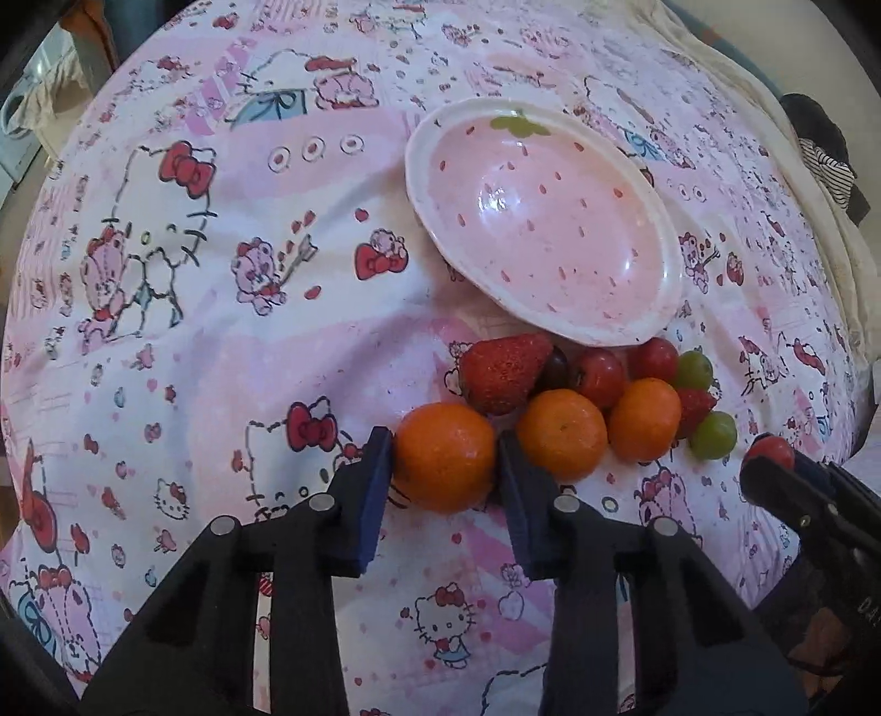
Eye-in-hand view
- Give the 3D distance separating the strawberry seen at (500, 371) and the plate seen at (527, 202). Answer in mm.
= 131
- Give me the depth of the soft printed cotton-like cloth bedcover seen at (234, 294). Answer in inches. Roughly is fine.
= 6
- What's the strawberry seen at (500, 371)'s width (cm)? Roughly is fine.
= 4
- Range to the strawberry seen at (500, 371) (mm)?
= 135
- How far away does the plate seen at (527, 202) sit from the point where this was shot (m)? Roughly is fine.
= 0.20
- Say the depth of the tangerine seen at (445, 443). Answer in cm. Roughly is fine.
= 11
